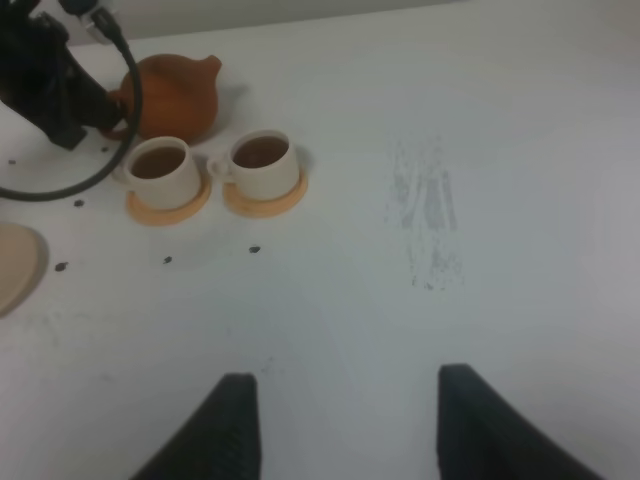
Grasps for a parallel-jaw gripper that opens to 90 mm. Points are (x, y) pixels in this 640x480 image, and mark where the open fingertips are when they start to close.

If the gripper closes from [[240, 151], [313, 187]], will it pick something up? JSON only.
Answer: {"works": true}

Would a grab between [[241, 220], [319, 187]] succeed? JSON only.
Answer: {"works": false, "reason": "slips"}

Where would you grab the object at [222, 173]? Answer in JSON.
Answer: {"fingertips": [[226, 191], [302, 161]]}

